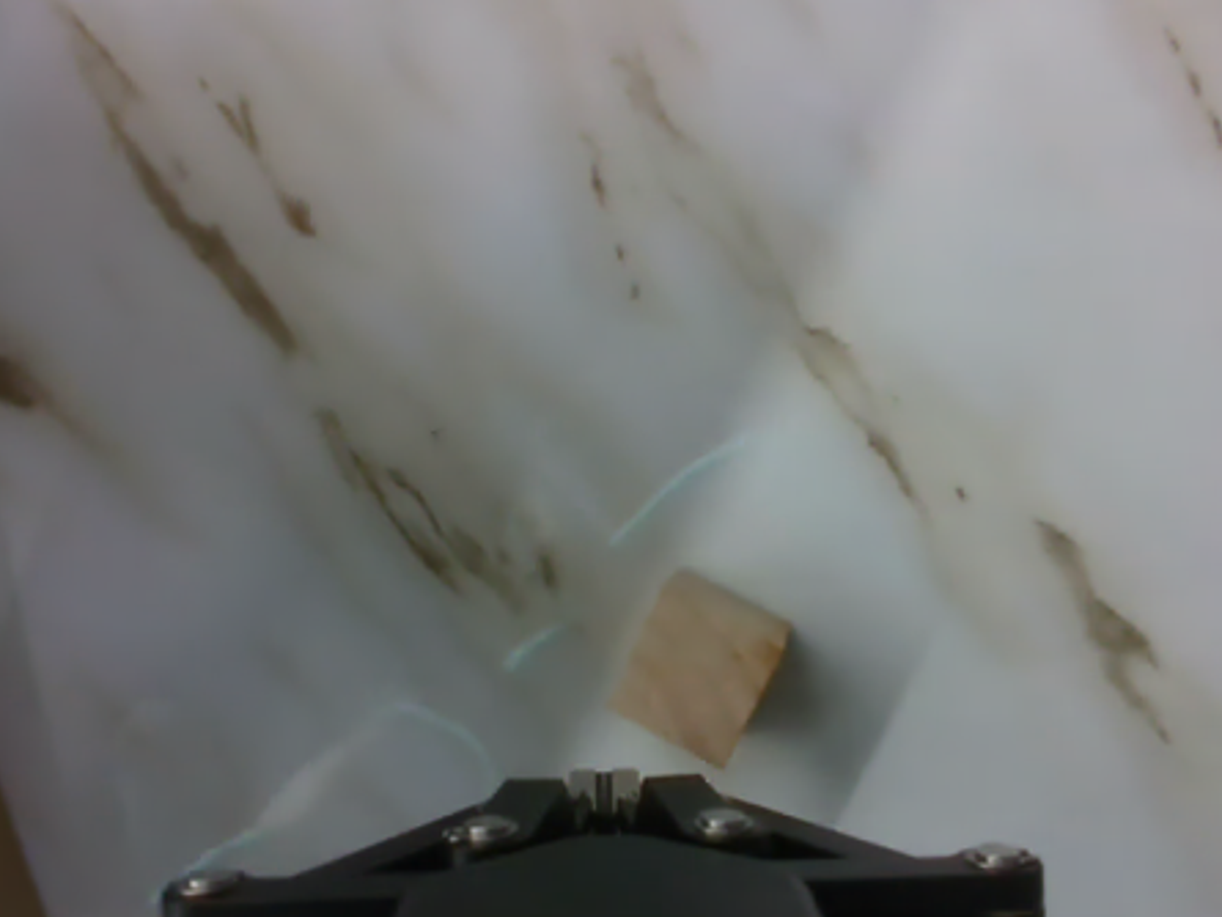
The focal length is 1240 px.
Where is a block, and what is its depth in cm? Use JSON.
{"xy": [698, 668], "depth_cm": 27.1}
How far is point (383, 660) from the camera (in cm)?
31.5
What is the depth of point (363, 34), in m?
0.303
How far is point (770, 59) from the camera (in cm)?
28.7
